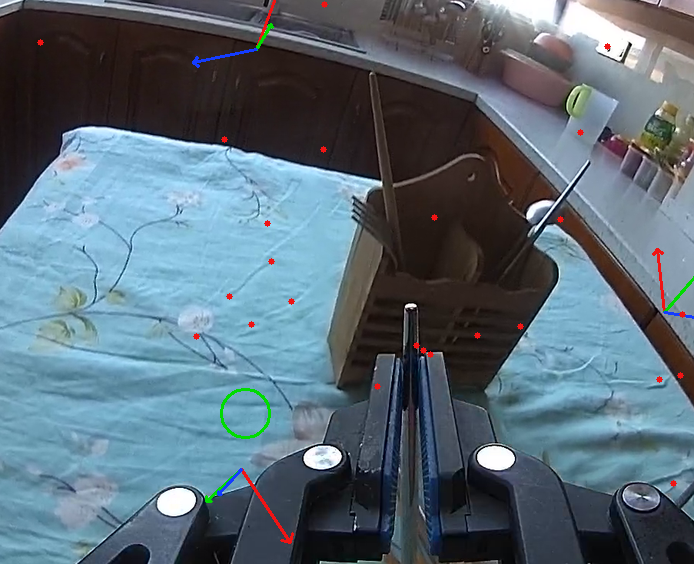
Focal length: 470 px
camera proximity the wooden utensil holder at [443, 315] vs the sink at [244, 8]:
The wooden utensil holder
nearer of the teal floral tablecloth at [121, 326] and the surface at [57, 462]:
The surface at [57, 462]
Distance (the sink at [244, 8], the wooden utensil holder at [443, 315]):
60.6 in
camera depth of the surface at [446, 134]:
53.5 in
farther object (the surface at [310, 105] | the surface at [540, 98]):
The surface at [540, 98]
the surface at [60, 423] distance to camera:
10.5 in
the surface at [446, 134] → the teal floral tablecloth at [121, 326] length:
47.9 in
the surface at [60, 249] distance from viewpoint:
15.3 in
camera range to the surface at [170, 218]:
18.8 in
